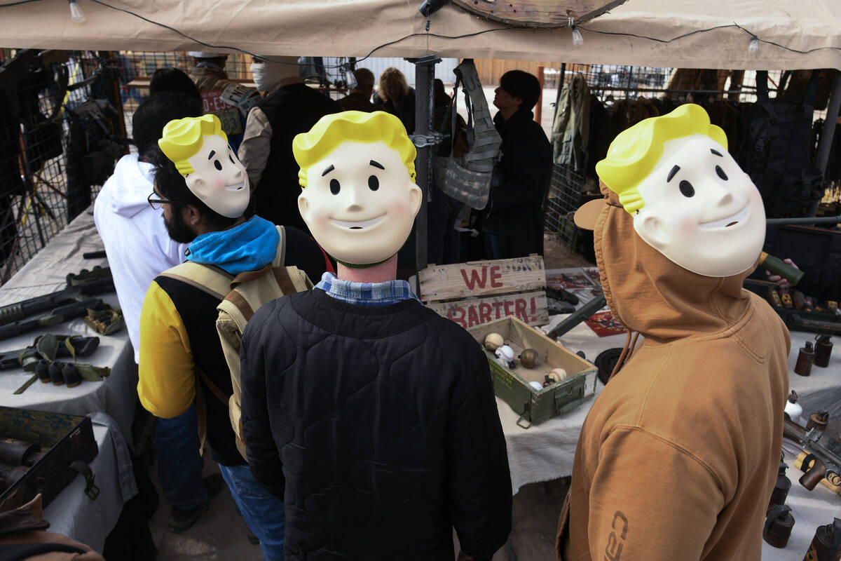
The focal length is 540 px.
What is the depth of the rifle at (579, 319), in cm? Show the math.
Endpoints: (549, 337), (605, 297)
Real span ~ 33.9 cm
Span in the image = sqrt((605 - 549)**2 + (337 - 297)**2) = 69 px
Distance from the camera = focal length * real span / span in the image = 540 * 33.9 / 69 = 265.3 cm
